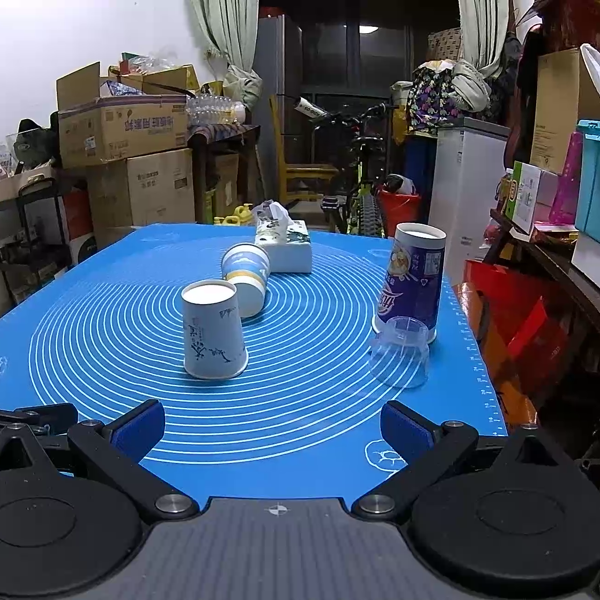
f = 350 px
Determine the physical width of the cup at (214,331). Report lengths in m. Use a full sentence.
From the image, the width of the cup at (214,331) is estimated at 0.05 m.

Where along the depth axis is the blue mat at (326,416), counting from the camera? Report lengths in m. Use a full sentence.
The blue mat at (326,416) is at a depth of 0.28 m.

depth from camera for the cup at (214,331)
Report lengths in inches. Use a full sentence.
Seen from the camera, the cup at (214,331) lies at a depth of 12 in.

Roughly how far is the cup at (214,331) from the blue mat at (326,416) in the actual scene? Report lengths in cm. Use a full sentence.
distance from the cup at (214,331) to the blue mat at (326,416) is roughly 12 cm

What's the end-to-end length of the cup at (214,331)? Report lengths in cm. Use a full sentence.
The estimate for the length of the cup at (214,331) is 10 cm.

